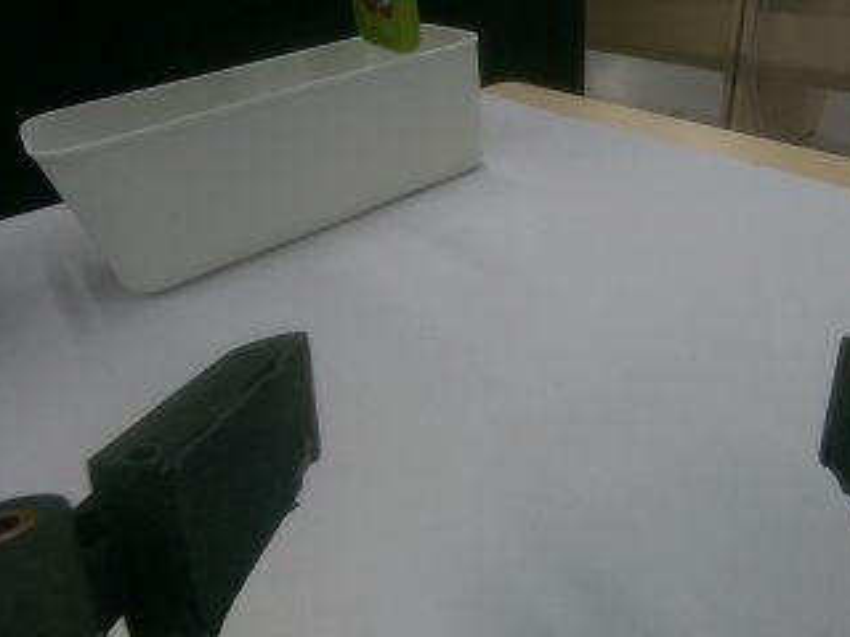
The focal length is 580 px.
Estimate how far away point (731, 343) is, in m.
0.270
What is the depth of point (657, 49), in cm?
178.8
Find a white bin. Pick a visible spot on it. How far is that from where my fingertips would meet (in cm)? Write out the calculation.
Where the fingertips would meet: at (560, 351), depth ≈ 11.2 cm
White bin: at (211, 165), depth ≈ 33.1 cm
Forward = object depth - fingertip depth = 33.1 - 11.2 = 21.9 cm
Right of the fingertips ≈ -18.4 cm
Down from the fingertips ≈ -9.4 cm
Straight-line distance = sqrt(forward^2 + right^2 + down^2) = sqrt(21.9^2 + (-18.4)^2 + (-9.4)^2) = 30.1 cm
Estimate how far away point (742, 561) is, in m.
0.187
